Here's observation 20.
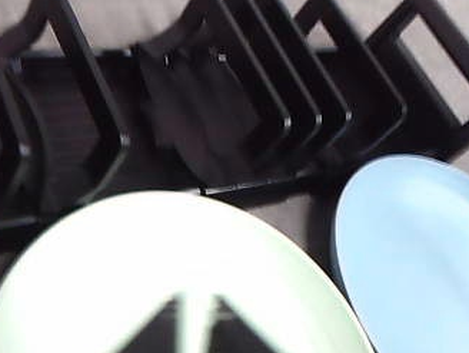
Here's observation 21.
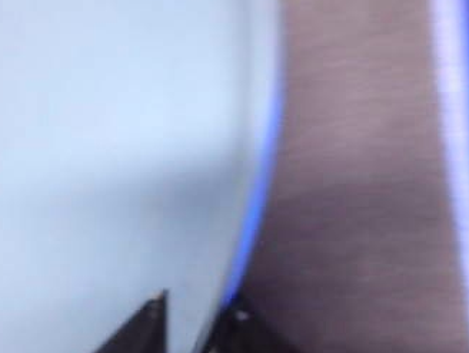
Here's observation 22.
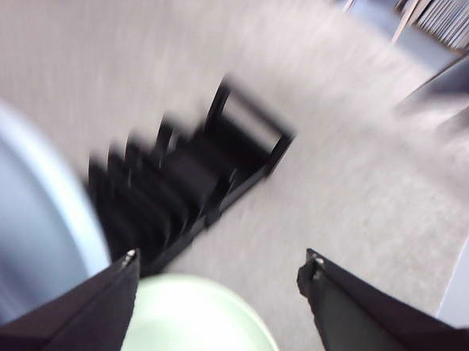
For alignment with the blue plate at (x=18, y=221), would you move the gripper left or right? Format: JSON {"value": "left"}
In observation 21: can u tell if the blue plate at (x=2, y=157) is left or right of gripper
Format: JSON {"value": "left"}
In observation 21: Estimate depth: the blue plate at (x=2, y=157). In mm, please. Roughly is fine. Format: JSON {"value_mm": 190}
